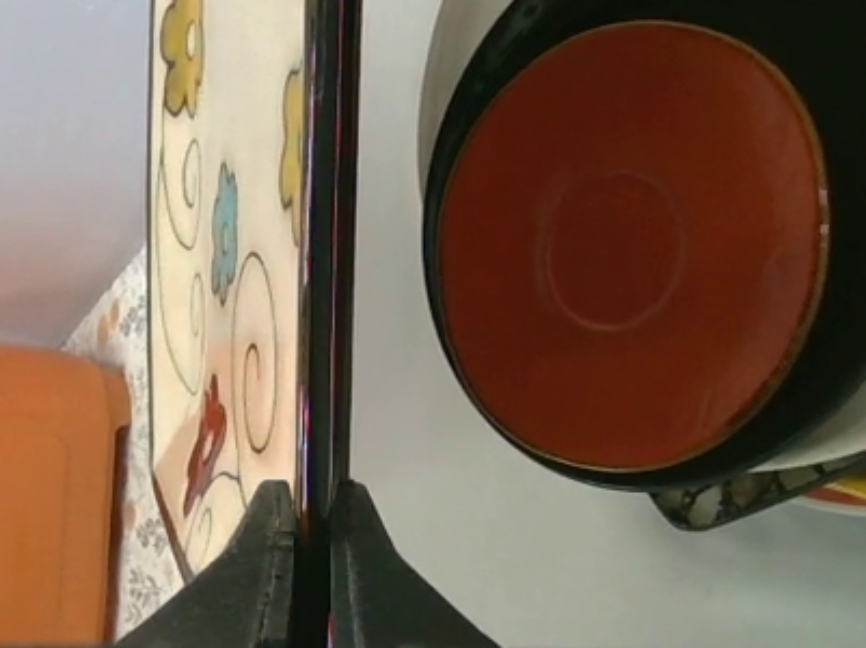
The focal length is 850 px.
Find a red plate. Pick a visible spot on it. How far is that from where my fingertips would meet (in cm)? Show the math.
Where the fingertips would meet: pixel (316, 499), depth ≈ 14.9 cm
Red plate: pixel (633, 223), depth ≈ 22.2 cm
Ahead = object depth - fingertip depth = 22.2 - 14.9 = 7.3 cm
Right of the fingertips ≈ 8.2 cm
Down from the fingertips ≈ -6.3 cm
Straight-line distance = sqrt(ahead^2 + right^2 + down^2) = sqrt(7.3^2 + 8.2^2 + (-6.3)^2) = 12.7 cm
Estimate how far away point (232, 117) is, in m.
0.196
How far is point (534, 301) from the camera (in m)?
0.245
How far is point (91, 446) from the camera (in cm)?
77.1
